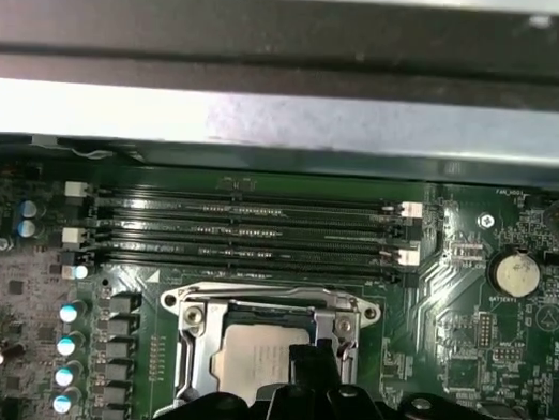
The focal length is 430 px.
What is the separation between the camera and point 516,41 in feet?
0.16

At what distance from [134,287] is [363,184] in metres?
0.12

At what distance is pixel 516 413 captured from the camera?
194 mm

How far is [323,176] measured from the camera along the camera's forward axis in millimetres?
199

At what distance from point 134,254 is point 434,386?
0.504 ft

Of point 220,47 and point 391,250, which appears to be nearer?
point 220,47

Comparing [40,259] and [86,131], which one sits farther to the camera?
[40,259]

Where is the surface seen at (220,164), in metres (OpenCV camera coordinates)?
(-0.027, -0.021, 0.197)

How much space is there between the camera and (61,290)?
20.4 centimetres

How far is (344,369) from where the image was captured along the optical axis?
0.19 m

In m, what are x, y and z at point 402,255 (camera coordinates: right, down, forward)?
(0.053, 0.020, 0.184)

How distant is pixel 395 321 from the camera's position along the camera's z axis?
200mm

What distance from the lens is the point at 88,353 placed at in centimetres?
20.3

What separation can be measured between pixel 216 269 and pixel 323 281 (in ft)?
0.17

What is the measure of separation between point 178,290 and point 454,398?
0.457ft

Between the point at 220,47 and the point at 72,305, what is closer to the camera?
the point at 220,47

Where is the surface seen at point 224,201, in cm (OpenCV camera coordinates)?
(-2.6, -0.4, 20.0)

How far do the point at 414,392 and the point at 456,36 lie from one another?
0.19m

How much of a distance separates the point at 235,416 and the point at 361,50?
9.0 cm

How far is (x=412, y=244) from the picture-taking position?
0.19 m

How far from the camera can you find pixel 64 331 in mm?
203
